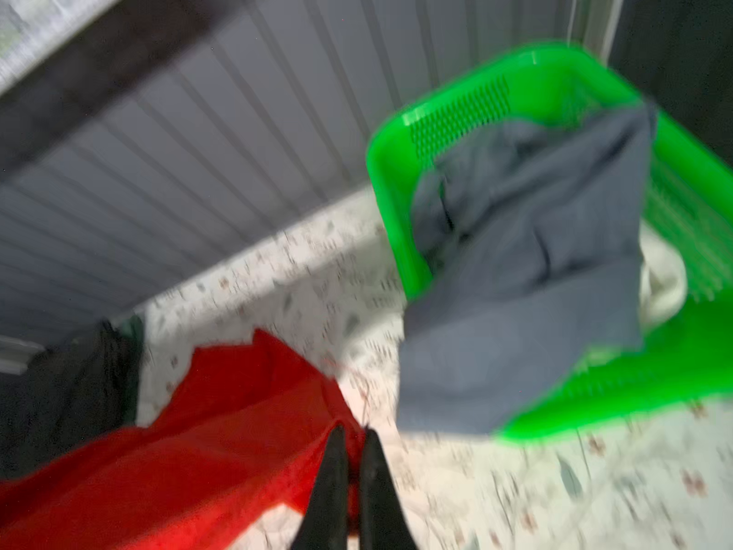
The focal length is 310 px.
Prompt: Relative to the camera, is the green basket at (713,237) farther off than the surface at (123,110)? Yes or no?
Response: no

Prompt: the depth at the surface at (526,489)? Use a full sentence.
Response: The range from the camera to the surface at (526,489) is 11.5 inches.

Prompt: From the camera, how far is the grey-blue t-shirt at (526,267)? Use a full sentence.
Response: From where the picture was taken, the grey-blue t-shirt at (526,267) is about 9.3 inches away.

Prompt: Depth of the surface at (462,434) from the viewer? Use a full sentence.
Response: The range from the camera to the surface at (462,434) is 9.1 inches.

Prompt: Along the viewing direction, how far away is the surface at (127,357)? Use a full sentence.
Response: The surface at (127,357) appears at a camera distance of 20.7 inches.

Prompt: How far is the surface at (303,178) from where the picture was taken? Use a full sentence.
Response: Looking through the camera, the surface at (303,178) is about 19.8 inches away.

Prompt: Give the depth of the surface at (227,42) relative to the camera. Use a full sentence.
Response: The scene depth at the surface at (227,42) is 13.1 inches.

